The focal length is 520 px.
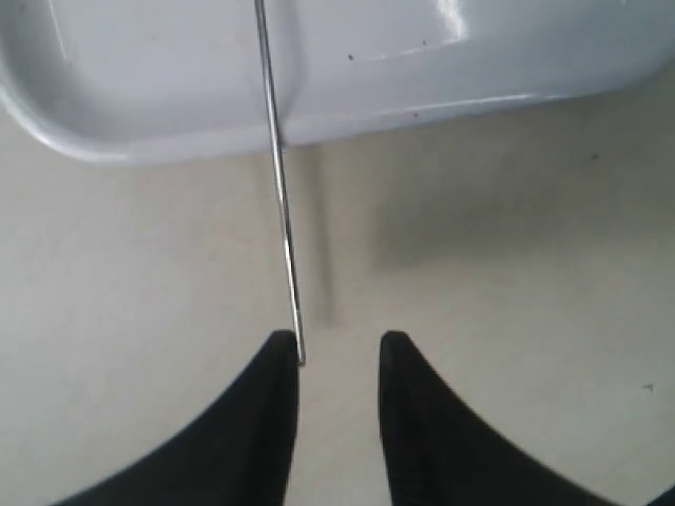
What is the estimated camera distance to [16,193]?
14.5cm

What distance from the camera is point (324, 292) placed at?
0.17m

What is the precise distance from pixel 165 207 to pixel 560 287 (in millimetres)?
132

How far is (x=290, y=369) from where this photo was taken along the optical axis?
0.10m

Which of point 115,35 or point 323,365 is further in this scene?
point 323,365

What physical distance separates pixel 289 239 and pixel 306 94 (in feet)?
0.14

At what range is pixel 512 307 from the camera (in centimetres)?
17.7

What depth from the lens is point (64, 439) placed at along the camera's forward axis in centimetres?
16.4

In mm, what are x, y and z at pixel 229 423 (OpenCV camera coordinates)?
(-16, 29, 77)

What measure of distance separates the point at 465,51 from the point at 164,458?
0.13 meters

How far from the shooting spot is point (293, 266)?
0.517 feet

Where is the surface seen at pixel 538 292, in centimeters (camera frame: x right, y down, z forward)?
(6.9, 2.1, 17.7)

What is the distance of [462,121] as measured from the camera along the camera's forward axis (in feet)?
0.52

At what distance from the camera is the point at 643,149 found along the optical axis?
170 millimetres

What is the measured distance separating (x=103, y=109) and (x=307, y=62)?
2.19 inches

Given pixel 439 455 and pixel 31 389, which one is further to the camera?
pixel 31 389

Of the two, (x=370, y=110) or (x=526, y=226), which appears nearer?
(x=370, y=110)

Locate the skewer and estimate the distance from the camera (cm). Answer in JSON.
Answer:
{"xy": [280, 190], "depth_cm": 15.2}
